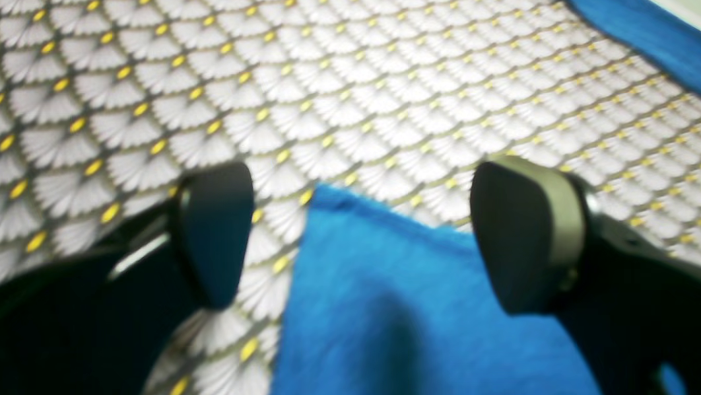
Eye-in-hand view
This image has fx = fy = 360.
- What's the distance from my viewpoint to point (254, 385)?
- I'd say 14.5 centimetres.
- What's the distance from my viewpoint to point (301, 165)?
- I'd say 19.9 centimetres.
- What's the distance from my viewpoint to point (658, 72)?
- I'd say 32.4 centimetres.
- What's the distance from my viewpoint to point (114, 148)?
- I'd say 18.1 centimetres.
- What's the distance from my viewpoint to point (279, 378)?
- I'd say 14.7 centimetres.
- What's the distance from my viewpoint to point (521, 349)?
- I'd say 16.8 centimetres.
